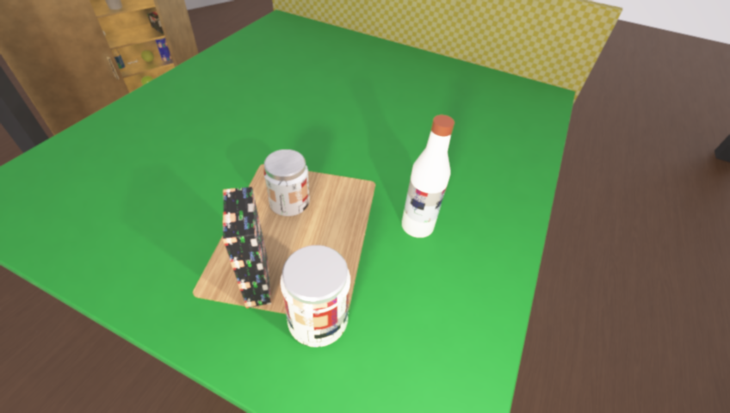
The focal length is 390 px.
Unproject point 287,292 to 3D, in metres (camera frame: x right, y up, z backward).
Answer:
(-0.096, -0.107, -0.481)

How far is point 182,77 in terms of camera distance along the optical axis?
1018 mm

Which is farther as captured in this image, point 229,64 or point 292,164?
point 229,64

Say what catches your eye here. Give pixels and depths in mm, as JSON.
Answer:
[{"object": "jar", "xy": [316, 294], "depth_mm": 463}, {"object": "box", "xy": [246, 245], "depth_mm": 481}, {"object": "bottle", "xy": [429, 181], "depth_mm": 603}]

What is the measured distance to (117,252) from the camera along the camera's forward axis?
644mm

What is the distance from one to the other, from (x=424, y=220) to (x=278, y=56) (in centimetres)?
73.5

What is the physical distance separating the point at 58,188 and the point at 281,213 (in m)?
0.427

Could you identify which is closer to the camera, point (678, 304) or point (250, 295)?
point (250, 295)

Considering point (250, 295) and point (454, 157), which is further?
point (454, 157)

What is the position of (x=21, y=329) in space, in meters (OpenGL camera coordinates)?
(-1.309, -0.471, -1.484)

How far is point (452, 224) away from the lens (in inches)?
28.78

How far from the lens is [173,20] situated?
1888 millimetres

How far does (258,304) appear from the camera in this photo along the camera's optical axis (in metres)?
0.588

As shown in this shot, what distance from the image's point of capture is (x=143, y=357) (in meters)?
1.443

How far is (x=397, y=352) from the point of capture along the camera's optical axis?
56.0 cm

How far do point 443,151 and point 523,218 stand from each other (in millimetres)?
278

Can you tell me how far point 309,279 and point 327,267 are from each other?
0.091 ft

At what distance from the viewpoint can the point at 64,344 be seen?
1457mm
